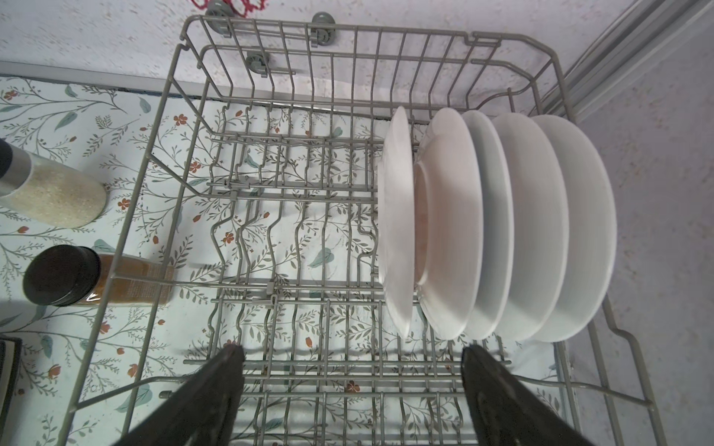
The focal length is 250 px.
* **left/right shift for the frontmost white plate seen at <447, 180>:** 6 cm right
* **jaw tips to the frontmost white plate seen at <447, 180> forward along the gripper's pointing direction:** 9 cm
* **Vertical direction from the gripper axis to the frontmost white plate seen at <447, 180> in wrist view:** up
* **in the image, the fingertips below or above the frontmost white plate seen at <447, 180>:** below
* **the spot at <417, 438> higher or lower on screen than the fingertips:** lower
